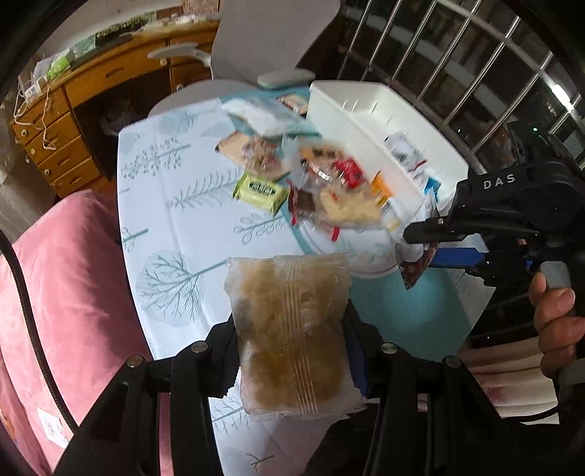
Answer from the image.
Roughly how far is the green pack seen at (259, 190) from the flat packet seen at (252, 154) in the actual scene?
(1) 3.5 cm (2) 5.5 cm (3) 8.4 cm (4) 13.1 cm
2
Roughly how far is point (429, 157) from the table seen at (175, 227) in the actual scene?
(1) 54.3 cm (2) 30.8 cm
1
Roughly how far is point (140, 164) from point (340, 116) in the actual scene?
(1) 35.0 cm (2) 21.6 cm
1
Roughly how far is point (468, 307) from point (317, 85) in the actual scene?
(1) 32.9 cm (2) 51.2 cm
2
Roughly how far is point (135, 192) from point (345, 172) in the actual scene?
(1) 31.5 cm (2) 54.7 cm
1
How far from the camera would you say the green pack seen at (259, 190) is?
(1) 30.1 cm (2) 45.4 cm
1
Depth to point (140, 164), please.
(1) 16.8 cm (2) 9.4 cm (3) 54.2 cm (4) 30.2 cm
4
